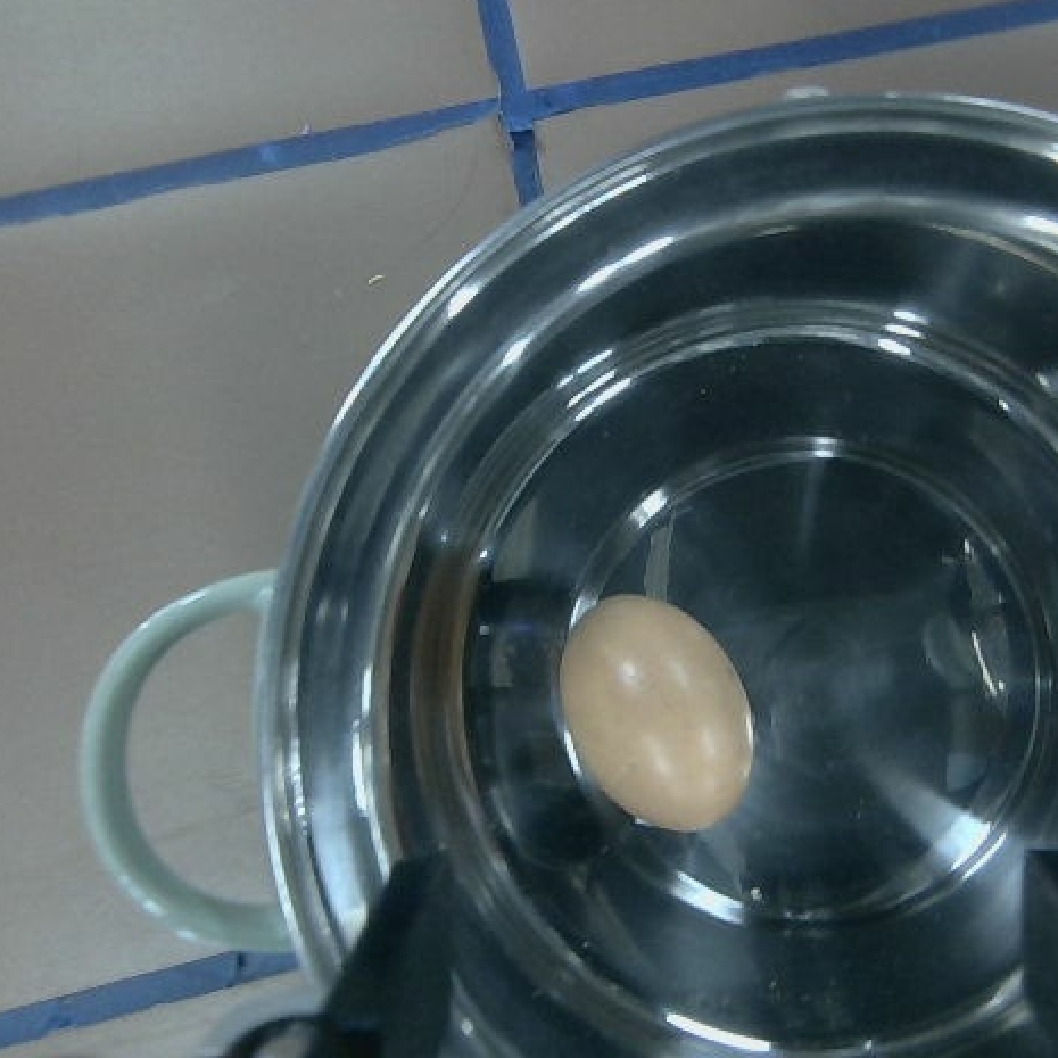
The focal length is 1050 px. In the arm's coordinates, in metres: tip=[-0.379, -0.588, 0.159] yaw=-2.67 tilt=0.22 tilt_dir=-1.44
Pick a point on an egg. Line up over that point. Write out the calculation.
Egg: pixel (654, 699)
Where the gripper would land: (669, 791)
Gap right in the picture: about -0.004 m
Gap up in the picture: about 0.022 m
Picture right, in the arm's axes = (cos(yaw), sin(yaw)) = (cos(-2.67), sin(-2.67)) = (-0.891, -0.454)
Picture up, in the arm's axes = (-sin(yaw), cos(yaw)) = (0.454, -0.891)
Move = gap right * picture right + gap up * picture up = -0.004 * (-0.891, -0.454) + 0.022 * (0.454, -0.891) = (0.014, -0.018) m
Target = tip + move = (-0.379, -0.588) + (0.014, -0.018) = (-0.365, -0.606) m
Distance to move = sqrt(0.014^2 + (-0.018)^2) = 0.023 m
Lined up to begin with (within 0.02 m)? 0.023 >= 0.02, so no
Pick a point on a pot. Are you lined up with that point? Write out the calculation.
Pot: pixel (927, 387)
Where the gripper would land: (669, 791)
Gap right in the picture: about 0.066 m
Gap up in the picture: about 0.100 m
Picture right, in the arm's axes = (cos(yaw), sin(yaw)) = (cos(-2.67), sin(-2.67)) = (-0.891, -0.454)
Picture up, in the arm's axes = (-sin(yaw), cos(yaw)) = (0.454, -0.891)
Move = gap right * picture right + gap up * picture up = 0.066 * (-0.891, -0.454) + 0.100 * (0.454, -0.891) = (-0.013, -0.119) m
Target = tip + move = (-0.379, -0.588) + (-0.013, -0.119) = (-0.392, -0.707) m
Distance to move = sqrt((-0.013)^2 + (-0.119)^2) = 0.120 m
Lined up (within 0.02 m)? 0.120 >= 0.02, so no
